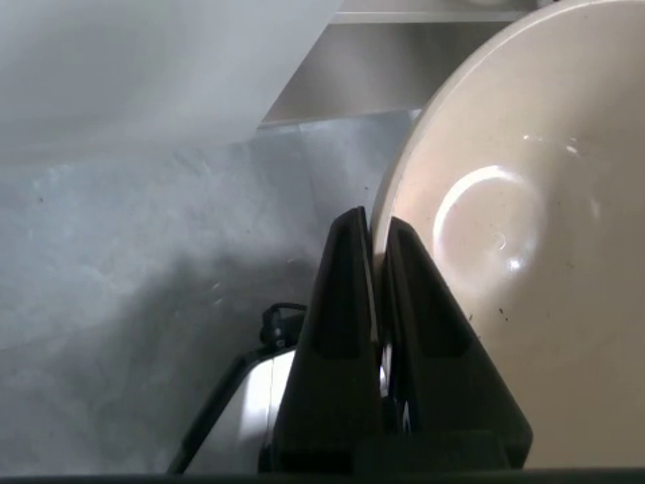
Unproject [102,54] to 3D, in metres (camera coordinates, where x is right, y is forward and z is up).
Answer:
(-0.149, 0.303, 0.128)

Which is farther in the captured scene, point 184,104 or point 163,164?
point 163,164

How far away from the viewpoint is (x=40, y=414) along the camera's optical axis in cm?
64.8

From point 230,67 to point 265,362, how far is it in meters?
0.320

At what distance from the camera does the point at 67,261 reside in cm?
67.1

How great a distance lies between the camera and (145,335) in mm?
702

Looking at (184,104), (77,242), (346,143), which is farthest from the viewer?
(346,143)

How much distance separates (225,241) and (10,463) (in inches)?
17.35

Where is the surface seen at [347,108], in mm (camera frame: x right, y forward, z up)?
(39, 686, 210)

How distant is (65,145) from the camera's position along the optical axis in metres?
0.480

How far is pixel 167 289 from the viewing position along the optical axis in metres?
0.717

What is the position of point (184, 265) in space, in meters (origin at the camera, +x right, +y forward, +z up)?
(-0.226, 0.728, -0.039)

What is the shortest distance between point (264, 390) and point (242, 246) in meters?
0.308

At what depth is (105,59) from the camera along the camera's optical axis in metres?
0.312

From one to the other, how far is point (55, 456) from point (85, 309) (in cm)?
21.7

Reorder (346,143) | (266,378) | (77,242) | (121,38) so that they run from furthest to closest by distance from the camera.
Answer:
1. (346,143)
2. (77,242)
3. (266,378)
4. (121,38)

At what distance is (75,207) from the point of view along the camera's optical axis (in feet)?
2.224

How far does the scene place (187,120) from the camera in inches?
19.31

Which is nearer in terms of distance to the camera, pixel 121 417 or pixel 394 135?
pixel 121 417

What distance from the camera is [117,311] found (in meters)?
0.691

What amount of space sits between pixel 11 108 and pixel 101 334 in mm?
420

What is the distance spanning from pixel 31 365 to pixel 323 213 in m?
0.515

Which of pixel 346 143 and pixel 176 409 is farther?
pixel 346 143
